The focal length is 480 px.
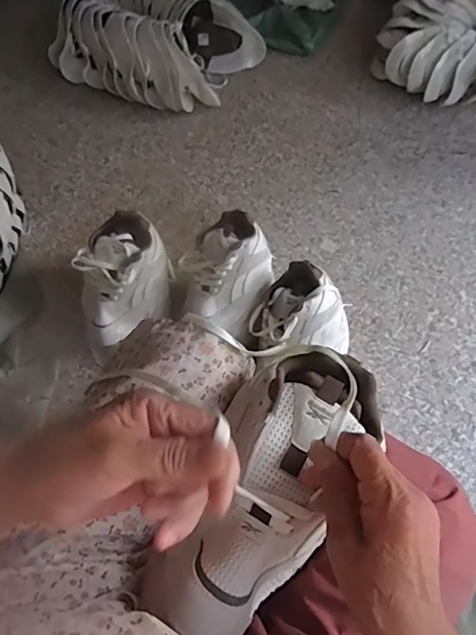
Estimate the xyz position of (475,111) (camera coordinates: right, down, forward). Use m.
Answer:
(0.612, -0.532, 1.281)

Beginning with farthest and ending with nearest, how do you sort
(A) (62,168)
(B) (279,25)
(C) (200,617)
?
(B) (279,25) → (A) (62,168) → (C) (200,617)

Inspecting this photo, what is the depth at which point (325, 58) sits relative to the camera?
135.1 centimetres

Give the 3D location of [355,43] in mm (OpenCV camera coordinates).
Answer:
(327, -764, 1370)

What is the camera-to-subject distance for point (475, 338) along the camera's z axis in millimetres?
953

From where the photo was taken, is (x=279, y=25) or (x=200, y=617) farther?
(x=279, y=25)

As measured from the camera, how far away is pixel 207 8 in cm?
123.4

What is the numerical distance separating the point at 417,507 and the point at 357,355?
2.123 feet

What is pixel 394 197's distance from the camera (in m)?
1.116

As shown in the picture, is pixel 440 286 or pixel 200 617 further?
pixel 440 286

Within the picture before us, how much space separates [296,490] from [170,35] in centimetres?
115.9

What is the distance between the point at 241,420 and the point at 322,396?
6.6 cm

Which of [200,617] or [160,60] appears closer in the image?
[200,617]

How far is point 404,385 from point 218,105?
0.809 metres

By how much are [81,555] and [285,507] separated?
0.516ft

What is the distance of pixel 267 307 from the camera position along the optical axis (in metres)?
0.815

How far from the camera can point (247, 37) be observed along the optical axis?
1236 mm

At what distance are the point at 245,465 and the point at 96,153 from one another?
96.6cm

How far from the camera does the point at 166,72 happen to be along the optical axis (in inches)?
44.45

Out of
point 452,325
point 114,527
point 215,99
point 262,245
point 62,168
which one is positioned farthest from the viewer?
point 215,99

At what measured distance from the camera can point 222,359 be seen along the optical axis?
418mm

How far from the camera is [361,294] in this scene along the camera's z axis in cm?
98.4

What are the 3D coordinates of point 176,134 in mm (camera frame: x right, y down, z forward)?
(-150, -445, 1168)
